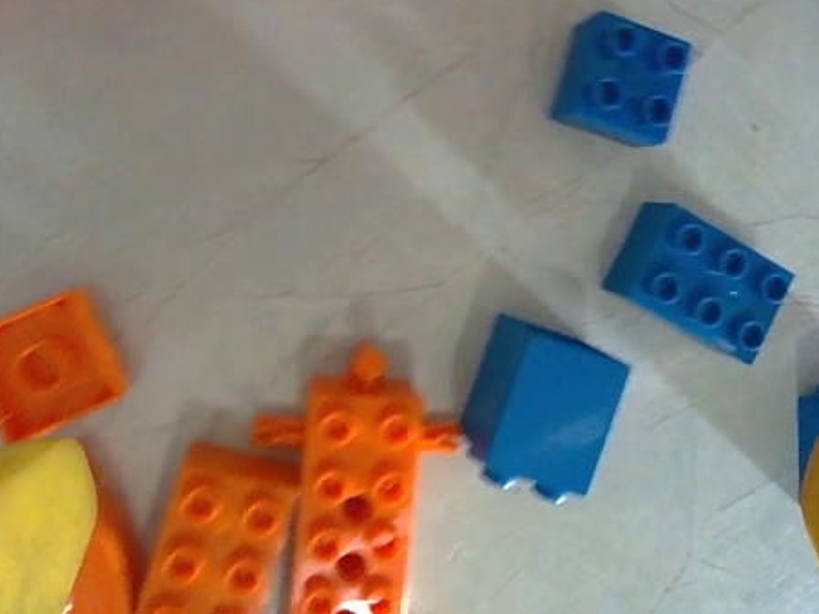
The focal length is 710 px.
If the small blue studded plastic brick at column 546, row 393 stays put and the orange square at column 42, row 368 is nudged sideways toward it, is the orange square nudged right or left? Right.
Suppose the orange square and the settled blue brick at column 622, row 78 switched positions. On which side of the orange square would the settled blue brick at column 622, row 78 then be, right or left? Left.
If the photo were rotated 180 degrees, which side would the small blue studded plastic brick at column 546, row 393 end up on, right or left? Left.
To crop the settled blue brick at column 622, row 78 out of the photo while keeping the small blue studded plastic brick at column 546, row 393, which edge should you trim from: bottom or top? Top.
